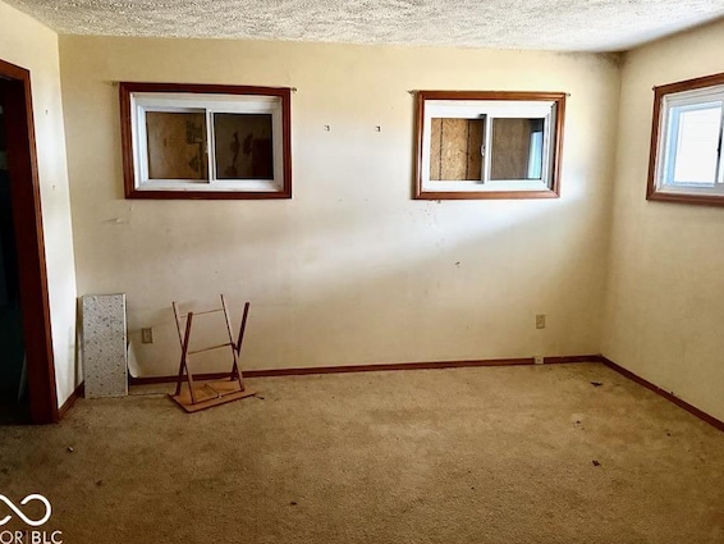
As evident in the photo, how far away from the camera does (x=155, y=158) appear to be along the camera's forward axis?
336 cm

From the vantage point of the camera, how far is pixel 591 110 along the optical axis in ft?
12.0

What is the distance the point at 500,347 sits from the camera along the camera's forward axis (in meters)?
3.89

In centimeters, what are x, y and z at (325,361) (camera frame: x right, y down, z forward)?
(-26, 64, 371)

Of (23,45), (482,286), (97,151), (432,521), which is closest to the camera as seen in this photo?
(432,521)

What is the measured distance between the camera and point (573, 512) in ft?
7.21

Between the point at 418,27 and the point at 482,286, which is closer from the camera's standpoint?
the point at 418,27

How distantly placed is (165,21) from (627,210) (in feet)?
10.6

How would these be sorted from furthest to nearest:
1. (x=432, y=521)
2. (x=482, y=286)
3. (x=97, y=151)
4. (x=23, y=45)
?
(x=482, y=286) → (x=97, y=151) → (x=23, y=45) → (x=432, y=521)

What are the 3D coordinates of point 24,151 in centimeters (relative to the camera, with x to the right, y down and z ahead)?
(-179, -64, 267)

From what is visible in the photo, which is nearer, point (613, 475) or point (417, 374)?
point (613, 475)

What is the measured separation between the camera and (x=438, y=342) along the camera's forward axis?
382 cm

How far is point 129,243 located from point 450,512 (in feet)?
8.26

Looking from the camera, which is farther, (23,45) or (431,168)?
(431,168)

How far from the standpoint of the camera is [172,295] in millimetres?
3439

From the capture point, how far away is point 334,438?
110 inches

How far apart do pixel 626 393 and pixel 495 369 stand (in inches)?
33.8

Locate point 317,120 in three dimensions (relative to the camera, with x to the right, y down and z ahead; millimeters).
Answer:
(-295, -1009, 3388)

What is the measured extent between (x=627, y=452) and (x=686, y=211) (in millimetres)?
1475

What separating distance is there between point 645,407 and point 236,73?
10.9 ft

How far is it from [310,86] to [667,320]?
9.03ft

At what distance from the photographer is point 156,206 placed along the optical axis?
10.9ft

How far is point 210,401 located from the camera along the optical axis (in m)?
3.19
